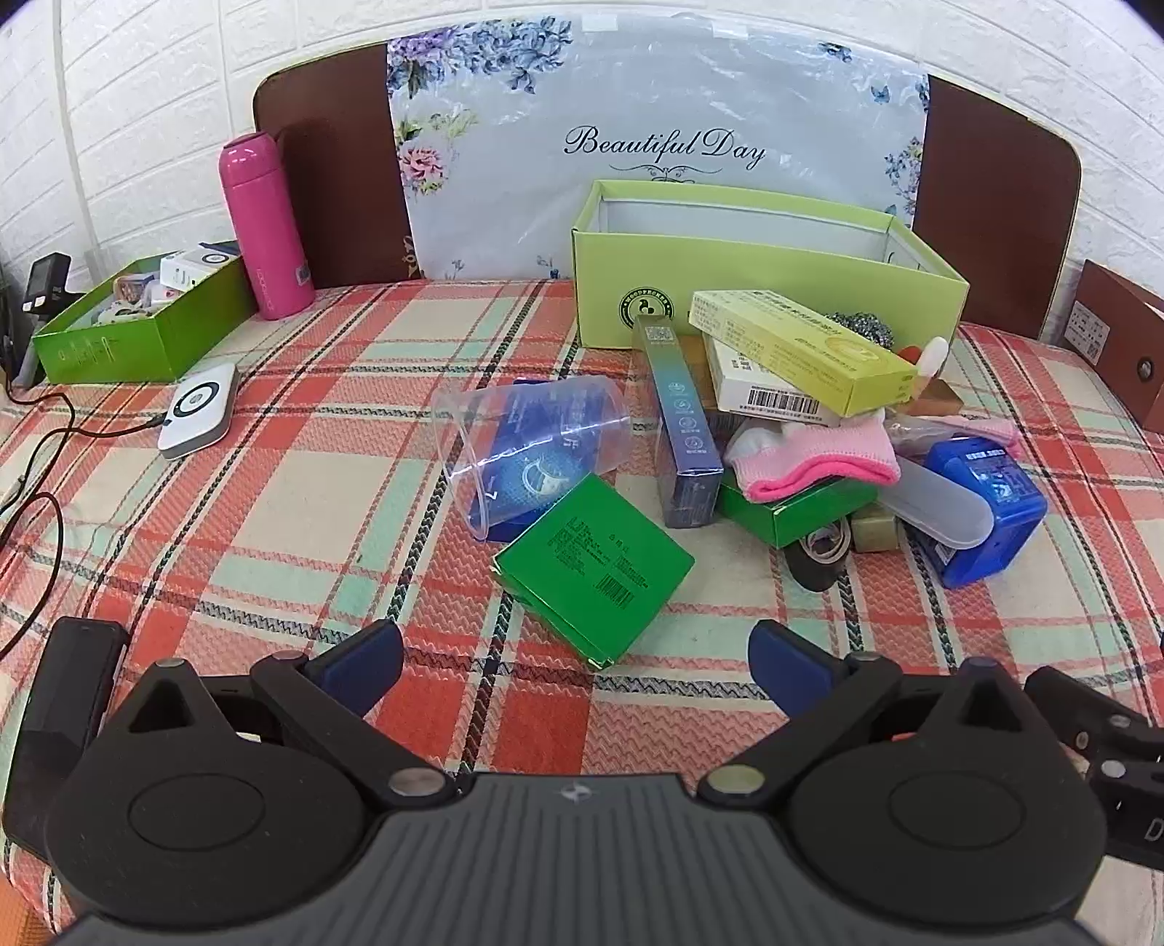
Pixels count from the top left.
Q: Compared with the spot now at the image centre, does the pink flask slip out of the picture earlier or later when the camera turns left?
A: later
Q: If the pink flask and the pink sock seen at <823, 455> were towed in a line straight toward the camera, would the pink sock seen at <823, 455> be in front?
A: yes
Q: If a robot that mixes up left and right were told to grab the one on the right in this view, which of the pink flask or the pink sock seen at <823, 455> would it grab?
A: the pink flask
